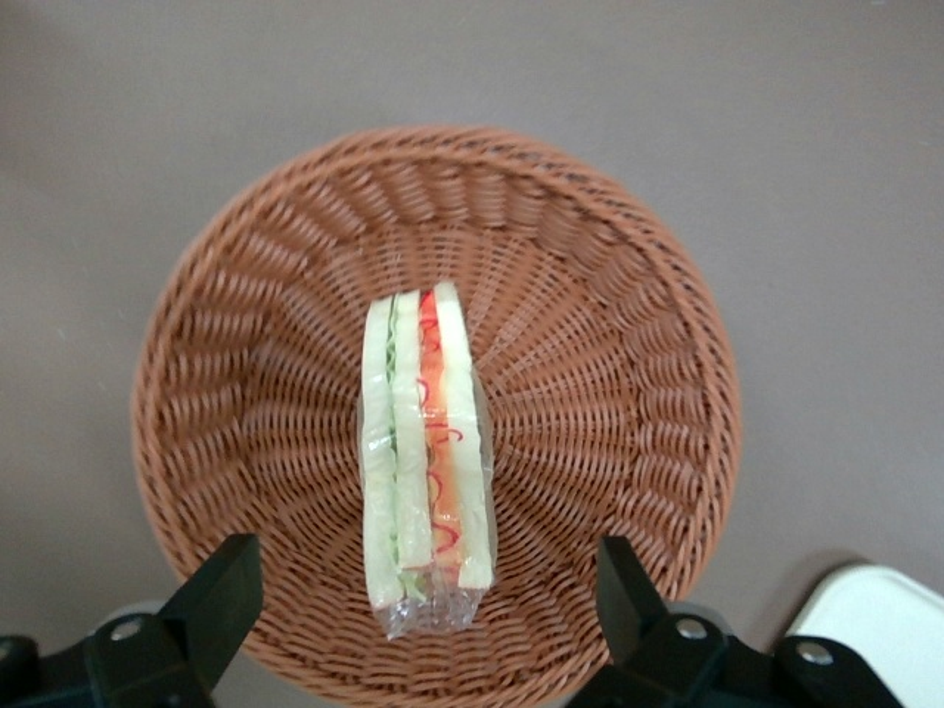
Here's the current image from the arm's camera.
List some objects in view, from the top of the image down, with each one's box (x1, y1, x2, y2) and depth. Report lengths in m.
- brown wicker basket: [133, 127, 739, 707], 0.313 m
- wrapped sandwich: [360, 283, 496, 639], 0.205 m
- white plastic object: [788, 565, 944, 708], 0.342 m

